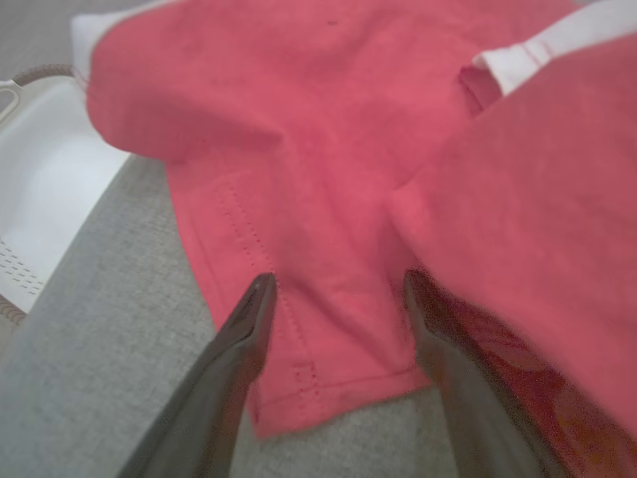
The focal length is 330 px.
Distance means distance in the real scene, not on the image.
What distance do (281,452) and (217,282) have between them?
53mm

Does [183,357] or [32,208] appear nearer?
[183,357]

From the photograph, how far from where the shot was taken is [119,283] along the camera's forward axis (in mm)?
112

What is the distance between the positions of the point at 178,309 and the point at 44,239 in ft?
1.274

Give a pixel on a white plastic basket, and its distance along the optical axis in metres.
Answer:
[14, 179], 0.391 metres

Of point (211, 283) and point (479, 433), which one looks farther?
point (211, 283)

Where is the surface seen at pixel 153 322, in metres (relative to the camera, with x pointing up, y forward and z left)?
(-0.027, 0.105, 0.052)

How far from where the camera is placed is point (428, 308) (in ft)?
0.266

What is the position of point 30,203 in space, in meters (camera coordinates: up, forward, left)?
(0.042, 0.393, 0.339)

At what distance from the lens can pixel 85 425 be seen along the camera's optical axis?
99 mm

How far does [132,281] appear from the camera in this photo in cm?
11.1

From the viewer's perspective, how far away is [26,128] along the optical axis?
0.395 metres

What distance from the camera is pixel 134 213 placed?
0.120m

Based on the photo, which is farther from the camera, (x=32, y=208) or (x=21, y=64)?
(x=21, y=64)

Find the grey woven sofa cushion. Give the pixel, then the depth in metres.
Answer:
[68,346], 0.109 metres

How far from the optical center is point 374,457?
0.280 ft

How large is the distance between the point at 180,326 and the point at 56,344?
0.046m

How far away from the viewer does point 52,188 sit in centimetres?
40.1

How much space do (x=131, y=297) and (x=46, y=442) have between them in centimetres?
5.2
